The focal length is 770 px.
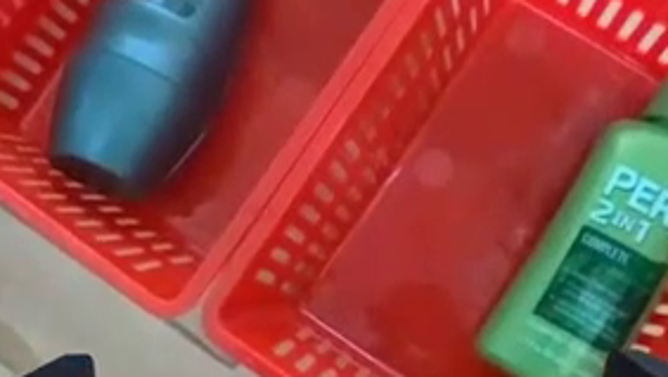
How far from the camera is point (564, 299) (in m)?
0.210

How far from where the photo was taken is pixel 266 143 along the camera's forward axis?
0.838 ft

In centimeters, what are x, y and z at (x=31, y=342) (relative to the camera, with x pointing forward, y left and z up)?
(25.5, 10.3, -5.2)

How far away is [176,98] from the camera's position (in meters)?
0.224

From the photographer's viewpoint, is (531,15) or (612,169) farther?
(531,15)

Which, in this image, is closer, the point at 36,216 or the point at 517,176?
the point at 36,216

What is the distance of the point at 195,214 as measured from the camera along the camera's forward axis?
25.2 cm

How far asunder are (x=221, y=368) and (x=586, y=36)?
0.157 meters

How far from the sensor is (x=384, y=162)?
24.0 cm

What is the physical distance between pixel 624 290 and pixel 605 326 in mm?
11

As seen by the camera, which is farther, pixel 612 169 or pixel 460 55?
pixel 460 55

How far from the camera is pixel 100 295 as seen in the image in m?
0.256

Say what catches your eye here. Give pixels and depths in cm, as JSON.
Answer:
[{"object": "green bottle", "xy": [612, 247], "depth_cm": 21.2}]

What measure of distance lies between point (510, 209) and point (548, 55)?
5.0 cm

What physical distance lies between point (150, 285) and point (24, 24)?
0.328 ft

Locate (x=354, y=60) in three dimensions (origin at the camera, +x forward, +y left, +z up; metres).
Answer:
(0.198, -0.005, 0.031)

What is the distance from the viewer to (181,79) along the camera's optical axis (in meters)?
0.224

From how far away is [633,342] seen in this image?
216 millimetres
